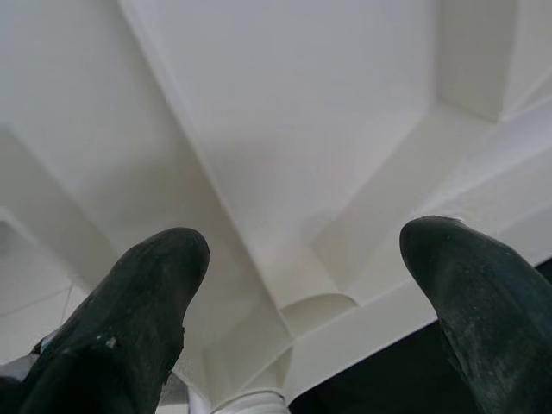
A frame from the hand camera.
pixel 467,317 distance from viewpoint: 7 centimetres
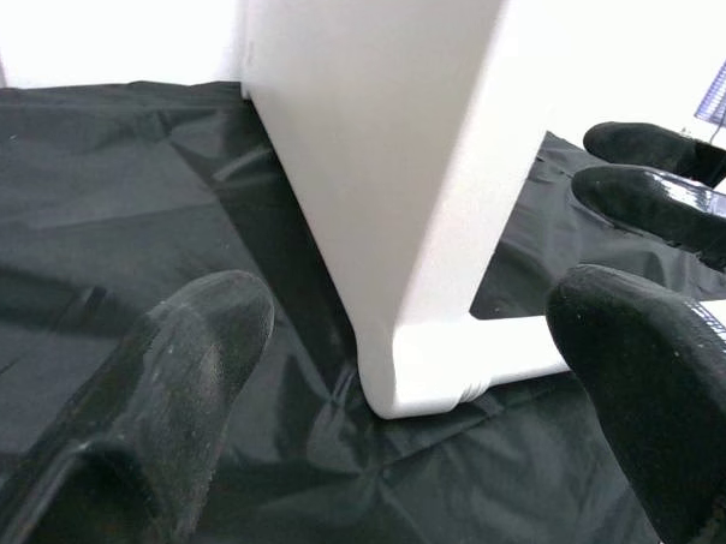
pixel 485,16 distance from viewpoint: 17 centimetres
